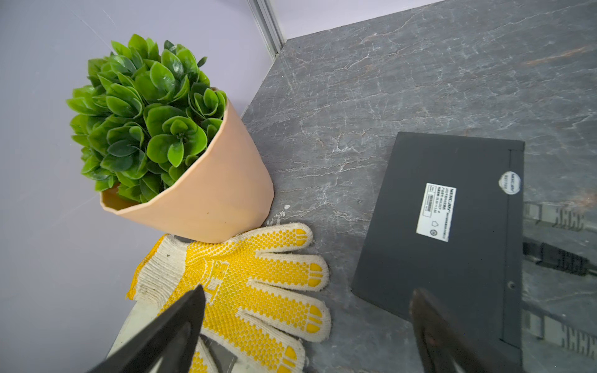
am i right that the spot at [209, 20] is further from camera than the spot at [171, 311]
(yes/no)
Yes

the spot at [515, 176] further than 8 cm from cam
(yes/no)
Yes

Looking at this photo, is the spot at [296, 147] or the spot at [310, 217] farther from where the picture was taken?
The spot at [296, 147]

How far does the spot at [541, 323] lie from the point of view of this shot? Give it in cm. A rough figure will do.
Approx. 13 cm

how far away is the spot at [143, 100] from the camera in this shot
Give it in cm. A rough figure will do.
Approx. 16 cm

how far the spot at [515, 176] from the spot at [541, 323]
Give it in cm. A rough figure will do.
Approx. 10 cm

